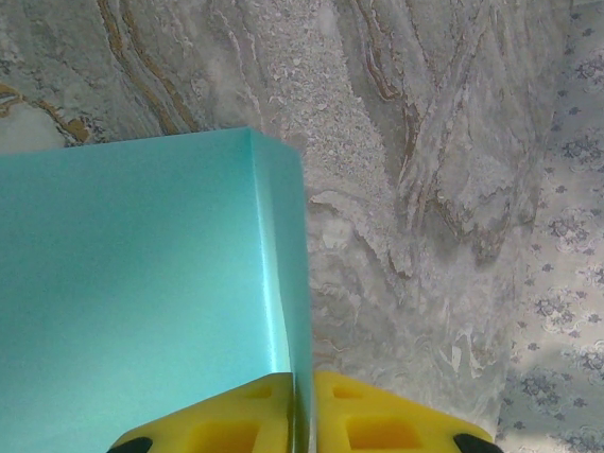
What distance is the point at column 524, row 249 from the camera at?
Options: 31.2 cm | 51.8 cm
51.8 cm

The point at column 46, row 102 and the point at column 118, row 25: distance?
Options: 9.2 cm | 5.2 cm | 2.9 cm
2.9 cm

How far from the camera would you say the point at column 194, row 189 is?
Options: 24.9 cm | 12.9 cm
12.9 cm

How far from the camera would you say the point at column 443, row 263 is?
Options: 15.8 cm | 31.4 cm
31.4 cm

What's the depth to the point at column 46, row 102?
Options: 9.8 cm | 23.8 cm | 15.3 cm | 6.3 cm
9.8 cm

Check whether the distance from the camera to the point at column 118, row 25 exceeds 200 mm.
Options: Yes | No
No

